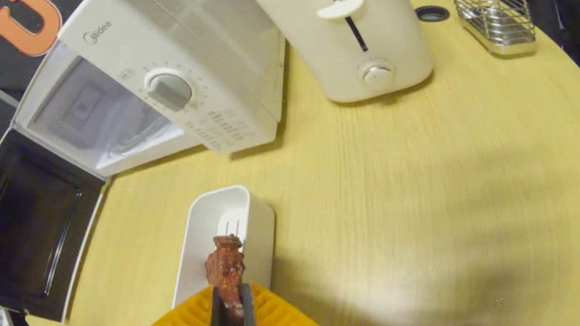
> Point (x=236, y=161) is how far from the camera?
Somewhere near 319 millimetres.
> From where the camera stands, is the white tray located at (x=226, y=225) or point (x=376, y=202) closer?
Looks like point (x=376, y=202).
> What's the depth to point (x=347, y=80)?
About 242 millimetres.
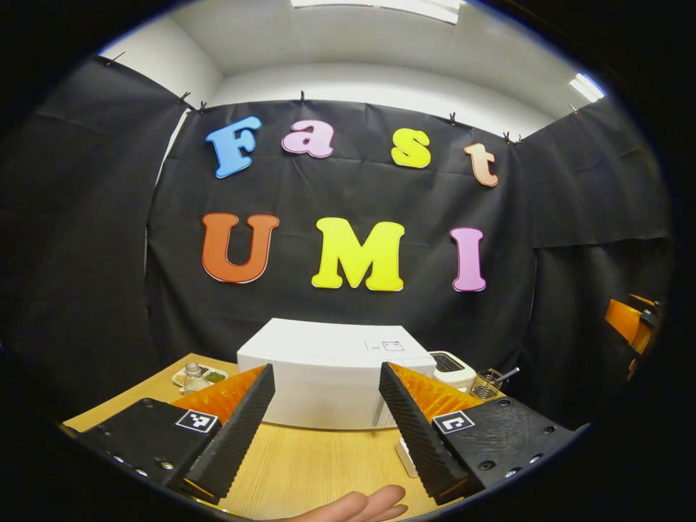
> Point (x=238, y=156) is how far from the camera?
Somewhere near 812 millimetres.
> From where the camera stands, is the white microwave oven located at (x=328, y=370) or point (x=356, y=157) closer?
Looks like the white microwave oven located at (x=328, y=370).
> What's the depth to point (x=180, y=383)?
About 448 millimetres.
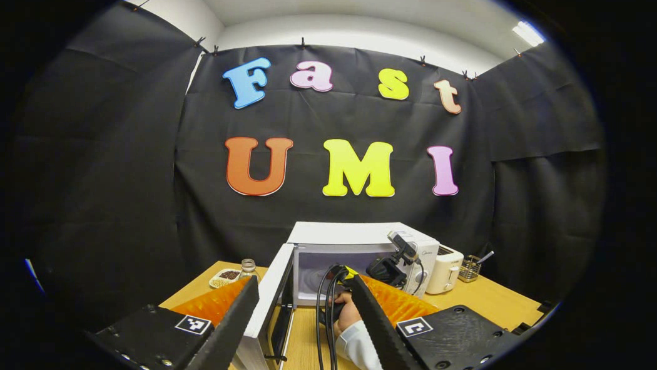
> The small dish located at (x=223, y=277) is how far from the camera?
Somewhere near 563 millimetres.
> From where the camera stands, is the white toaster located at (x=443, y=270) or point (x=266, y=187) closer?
Looks like the white toaster located at (x=443, y=270).
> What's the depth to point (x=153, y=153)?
About 582 millimetres.
